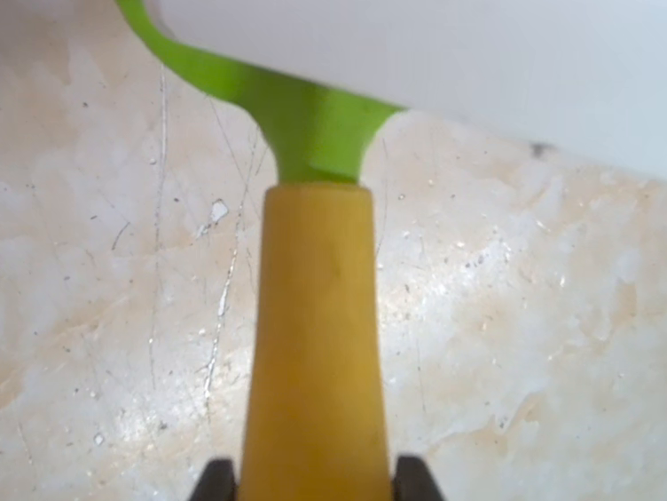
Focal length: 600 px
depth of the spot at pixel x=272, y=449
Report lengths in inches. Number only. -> 3.3
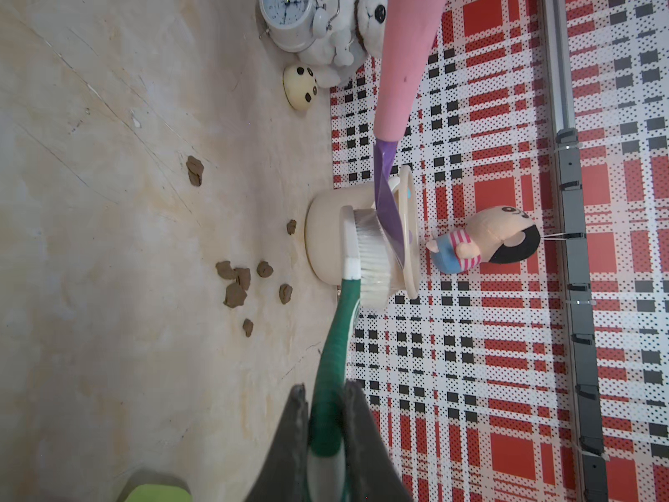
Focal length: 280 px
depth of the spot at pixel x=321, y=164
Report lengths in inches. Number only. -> 23.7
